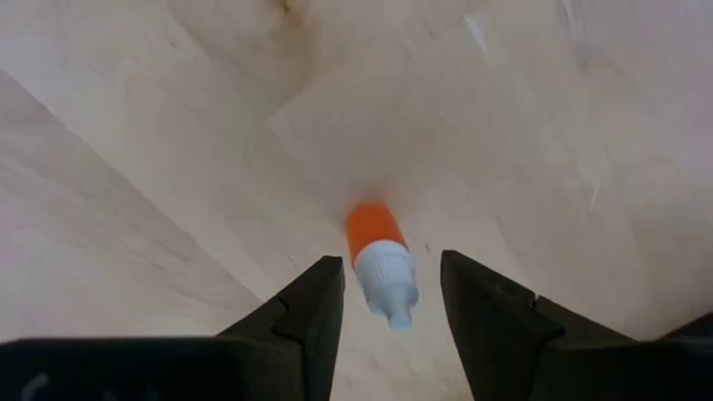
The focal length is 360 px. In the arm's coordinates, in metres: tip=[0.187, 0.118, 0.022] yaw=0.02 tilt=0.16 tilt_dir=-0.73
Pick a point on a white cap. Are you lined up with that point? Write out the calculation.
White cap: pixel (387, 274)
Spot straight below the gripper: (393, 263)
Gap right in the image: about -0.003 m
Gap up in the image: about 0.003 m
Image right, in the arm's axes = (cos(yaw), sin(yaw)) = (cos(0.02), sin(0.02)) = (1.000, 0.020)
Image up, in the arm's axes = (-sin(yaw), cos(yaw)) = (-0.020, 1.000)
Move = gap right * image right + gap up * image up = -0.003 * (1.000, 0.020) + 0.003 * (-0.020, 1.000) = (-0.003, 0.003) m
Goal = tip + move = (0.187, 0.118) + (-0.003, 0.003) = (0.184, 0.121) m
Distance to move = sqrt((-0.003)^2 + 0.003^2) = 0.004 m
Lined up (within 0.02 m)? 0.004 < 0.02, so yes
